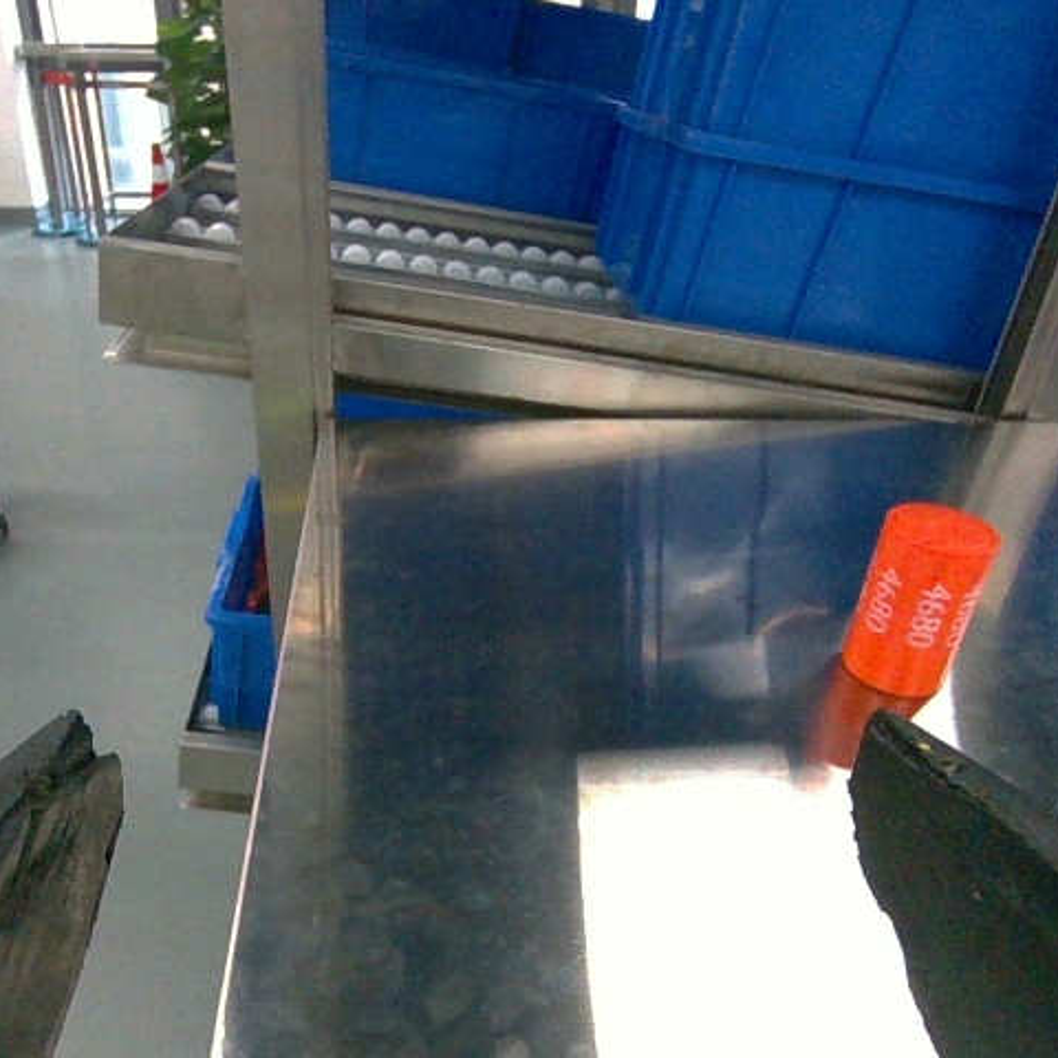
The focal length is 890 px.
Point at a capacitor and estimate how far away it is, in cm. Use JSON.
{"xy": [918, 602], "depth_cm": 40.2}
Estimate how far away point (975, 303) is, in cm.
77.7
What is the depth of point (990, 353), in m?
0.798
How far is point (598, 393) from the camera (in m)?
0.745
